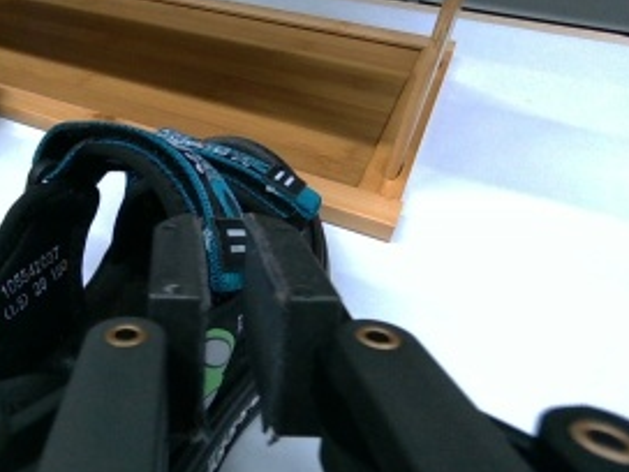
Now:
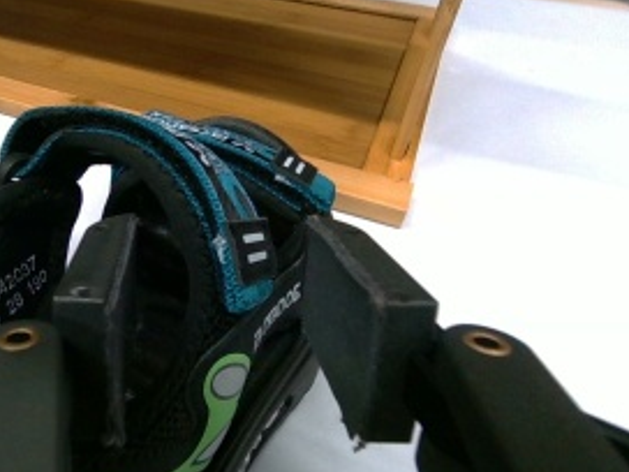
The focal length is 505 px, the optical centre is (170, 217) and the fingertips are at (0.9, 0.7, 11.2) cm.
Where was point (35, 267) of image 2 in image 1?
[58, 256]
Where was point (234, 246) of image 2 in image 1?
[218, 238]
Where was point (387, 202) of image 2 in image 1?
[377, 217]
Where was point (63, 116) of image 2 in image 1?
[86, 130]
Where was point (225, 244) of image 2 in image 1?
[211, 235]
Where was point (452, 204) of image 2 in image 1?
[439, 222]
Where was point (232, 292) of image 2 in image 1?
[215, 275]
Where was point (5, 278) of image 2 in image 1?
[34, 264]
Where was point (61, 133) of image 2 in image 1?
[83, 143]
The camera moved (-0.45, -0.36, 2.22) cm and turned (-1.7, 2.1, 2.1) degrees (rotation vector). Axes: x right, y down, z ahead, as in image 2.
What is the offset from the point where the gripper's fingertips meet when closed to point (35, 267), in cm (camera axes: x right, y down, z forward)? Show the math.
Match in image 1: (58, 256)
Lens distortion: small
With the camera's turn undone = (58, 256) rotated by (1.7, -2.1, -2.1) degrees = (40, 246)
Parallax in y = 246 - 267 = -21 px
Pixels from centre = 246 - 217 = 29 px
Depth = (focal length * move down - pixels from centre * move ahead) / parallax = (505 * (-0.36) - 29 * 2.22) / (-21) = (-181.8 - 64.38) / (-21) = -246.18 / (-21) = 11.7 cm
Right of the camera = (x - centre x) * depth / focal length = (35 - 170) * 11.7 / 505 = -3.1 cm
Down from the camera = (y - centre y) * depth / focal length = (267 - 217) * 11.7 / 505 = 1.2 cm
From the fingertips = (right, down, depth) - fingertips = (-3.1, 1.2, 11.7) - (0.9, 0.7, 11.2) = (-4.0, 0.5, 0.5) cm
If I closed now, would that point be between the fingertips? maybe
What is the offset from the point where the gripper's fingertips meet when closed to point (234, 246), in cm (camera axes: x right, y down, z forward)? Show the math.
Match in image 1: (218, 238)
Lens distortion: small
With the camera's turn undone = (218, 238) rotated by (1.7, -2.1, -2.1) degrees = (200, 222)
Parallax in x = 200 - 234 = -34 px
Pixels from centre = 200 - 170 = 30 px
Depth = (focal length * move right - pixels from centre * move ahead) / parallax = (505 * (-0.45) - 30 * 2.22) / (-34) = (-227.25 - 66.6) / (-34) = -293.85 / (-34) = 8.6 cm
Right of the camera = (x - centre x) * depth / focal length = (234 - 170) * 8.6 / 505 = 1.1 cm
Down from the camera = (y - centre y) * depth / focal length = (246 - 217) * 8.6 / 505 = 0.5 cm
From the fingertips = (right, down, depth) - fingertips = (1.1, 0.5, 8.6) - (0.9, 0.7, 11.2) = (0.2, -0.2, -2.6) cm
If I closed now, would that point be between the fingertips? yes
